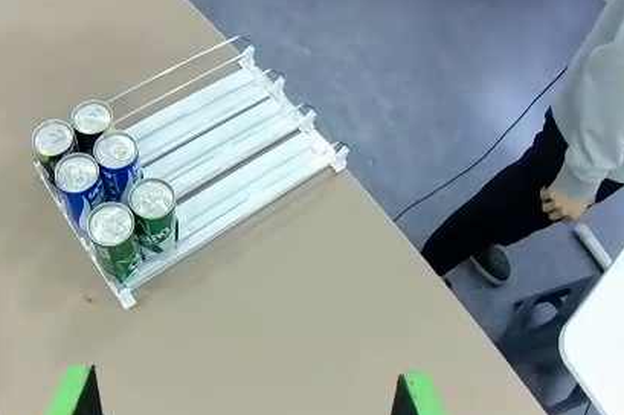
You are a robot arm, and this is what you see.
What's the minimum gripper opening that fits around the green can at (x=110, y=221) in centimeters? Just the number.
4.5
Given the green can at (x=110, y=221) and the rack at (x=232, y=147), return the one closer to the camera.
green can
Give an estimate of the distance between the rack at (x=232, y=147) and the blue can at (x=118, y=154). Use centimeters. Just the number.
22.1
